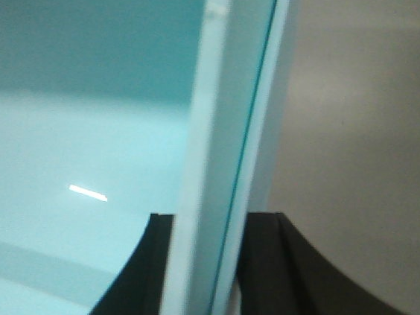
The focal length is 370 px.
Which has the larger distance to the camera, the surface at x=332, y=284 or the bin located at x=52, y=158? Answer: bin located at x=52, y=158
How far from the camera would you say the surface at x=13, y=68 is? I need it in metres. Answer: 0.211
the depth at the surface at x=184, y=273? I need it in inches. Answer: 2.9
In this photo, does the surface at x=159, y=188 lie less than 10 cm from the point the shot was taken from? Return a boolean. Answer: False
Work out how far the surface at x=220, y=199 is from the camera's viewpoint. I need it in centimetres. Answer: 8.9
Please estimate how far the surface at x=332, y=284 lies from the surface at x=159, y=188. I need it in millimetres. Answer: 151
